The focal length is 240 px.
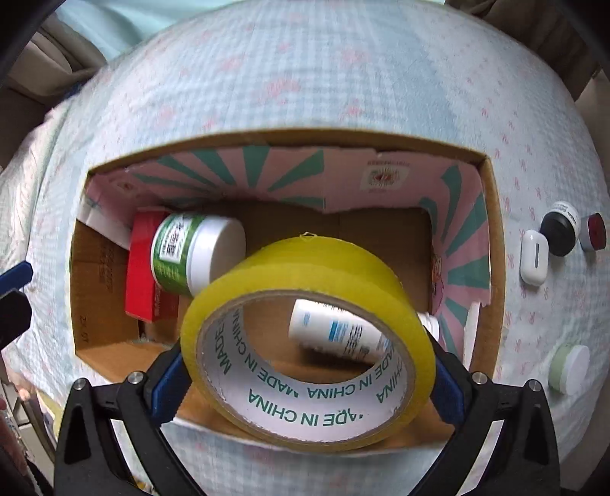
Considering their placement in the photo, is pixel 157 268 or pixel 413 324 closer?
pixel 413 324

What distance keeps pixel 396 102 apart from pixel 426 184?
0.437ft

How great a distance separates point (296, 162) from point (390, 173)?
2.27 inches

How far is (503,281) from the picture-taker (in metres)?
0.089

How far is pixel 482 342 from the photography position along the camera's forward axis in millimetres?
96

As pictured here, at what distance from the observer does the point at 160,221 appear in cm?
17.7

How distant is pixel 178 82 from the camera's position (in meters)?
0.241

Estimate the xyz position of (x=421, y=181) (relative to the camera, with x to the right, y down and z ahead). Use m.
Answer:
(0.078, -0.053, 0.136)

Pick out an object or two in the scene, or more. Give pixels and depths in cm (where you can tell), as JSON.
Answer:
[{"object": "black-capped bottle", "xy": [561, 229]}, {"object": "green-labelled white jar", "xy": [191, 254], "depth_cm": 14.5}, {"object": "pale green jar", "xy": [570, 368]}, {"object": "yellow tape roll", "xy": [305, 290], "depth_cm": 6.2}, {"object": "white bottle", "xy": [336, 330], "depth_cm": 14.6}, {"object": "open cardboard box", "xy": [492, 214], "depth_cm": 9.5}]

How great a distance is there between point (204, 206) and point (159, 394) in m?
0.186

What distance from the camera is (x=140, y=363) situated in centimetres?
14.8

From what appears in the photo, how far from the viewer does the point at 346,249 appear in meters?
0.085

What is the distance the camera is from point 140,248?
6.95 inches

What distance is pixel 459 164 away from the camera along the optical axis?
0.105m

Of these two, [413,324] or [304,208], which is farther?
[304,208]

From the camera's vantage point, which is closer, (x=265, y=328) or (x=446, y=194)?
(x=446, y=194)

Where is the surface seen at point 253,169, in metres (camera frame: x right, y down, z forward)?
(-0.034, -0.061, 0.144)
